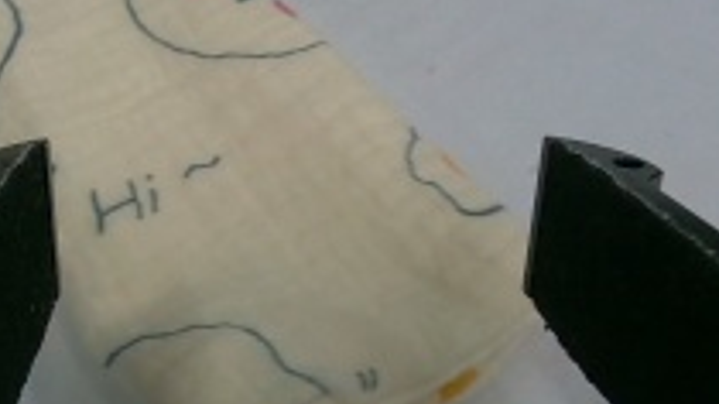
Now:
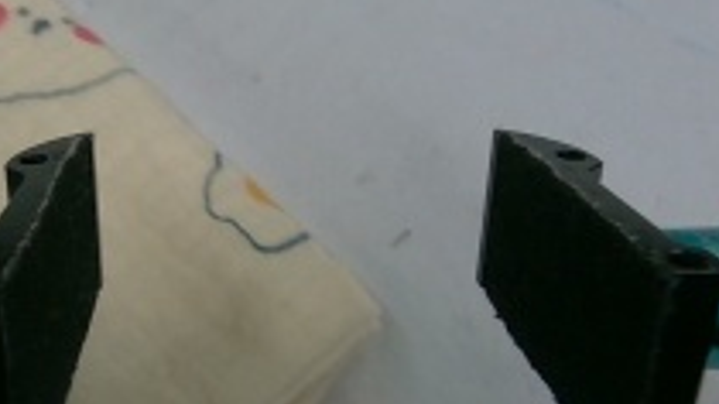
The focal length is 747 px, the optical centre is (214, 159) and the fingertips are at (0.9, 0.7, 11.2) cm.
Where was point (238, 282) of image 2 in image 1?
[443, 238]
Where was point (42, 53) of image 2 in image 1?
[246, 19]
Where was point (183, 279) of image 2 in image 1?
[389, 230]
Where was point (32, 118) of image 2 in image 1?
[240, 75]
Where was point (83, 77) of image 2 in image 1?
[287, 44]
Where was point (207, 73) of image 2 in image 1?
[387, 59]
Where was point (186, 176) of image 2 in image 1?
[389, 141]
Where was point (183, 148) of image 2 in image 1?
[384, 117]
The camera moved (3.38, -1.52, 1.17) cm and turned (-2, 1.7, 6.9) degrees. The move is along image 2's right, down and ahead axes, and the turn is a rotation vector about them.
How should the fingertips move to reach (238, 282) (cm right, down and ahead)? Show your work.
Match in image 1: (443, 238)
Lens distortion: small
Without the rotation = (443, 238) rotated by (2, -1.7, -6.9) degrees = (425, 185)
Disparity in x = 425 - 238 = 187 px
Pixels from centre = 425 - 214 = 211 px
Depth = (focal length · move right - pixels from centre · move ahead) / disparity = (747 · 3.38 - 211 · 1.17) / 187 = (2524.86 - 246.87) / 187 = 2277.99 / 187 = 12.2 cm
Right of the camera = (x - centre x) · depth / focal length = (238 - 214) · 12.2 / 747 = 0.4 cm
Down from the camera = (y - centre y) · depth / focal length = (282 - 159) · 12.2 / 747 = 2.0 cm
Offset = (right, down, depth) - fingertips = (0.4, 2.0, 12.2) - (0.9, 0.7, 11.2) = (-0.5, 1.3, 1.0) cm
If I closed now, would that point be between the fingertips? maybe
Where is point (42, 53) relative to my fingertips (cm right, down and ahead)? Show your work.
Match in image 1: (246, 19)
Lens distortion: small
Without the rotation = (246, 19) rotated by (2, -1.7, -6.9) degrees = (205, -10)
Disparity in x = 205 - 42 = 163 px
Pixels from centre = 205 - 214 = -9 px
Depth = (focal length · move right - pixels from centre · move ahead) / disparity = (747 · 3.38 - (-9) · 1.17) / 163 = (2524.86 - (-10.53)) / 163 = 2535.39 / 163 = 15.6 cm
Right of the camera = (x - centre x) · depth / focal length = (42 - 214) · 15.6 / 747 = -3.6 cm
Down from the camera = (y - centre y) · depth / focal length = (53 - 159) · 15.6 / 747 = -2.2 cm
Offset = (right, down, depth) - fingertips = (-3.6, -2.2, 15.6) - (0.9, 0.7, 11.2) = (-4.5, -2.9, 4.4) cm
If I closed now, would that point be between the fingertips? no
